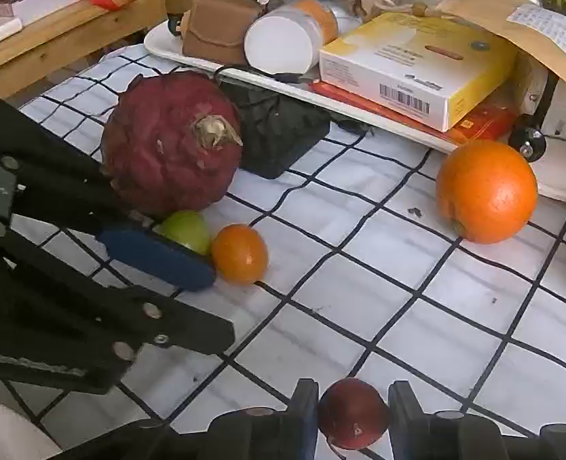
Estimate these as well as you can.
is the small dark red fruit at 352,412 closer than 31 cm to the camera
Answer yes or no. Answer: Yes
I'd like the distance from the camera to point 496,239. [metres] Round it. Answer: 0.23 m
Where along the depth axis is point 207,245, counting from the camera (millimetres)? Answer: 248 mm
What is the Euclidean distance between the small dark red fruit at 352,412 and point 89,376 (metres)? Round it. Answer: 0.08 m
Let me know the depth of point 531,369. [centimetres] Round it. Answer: 19 cm
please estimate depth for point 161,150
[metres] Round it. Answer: 0.24 m
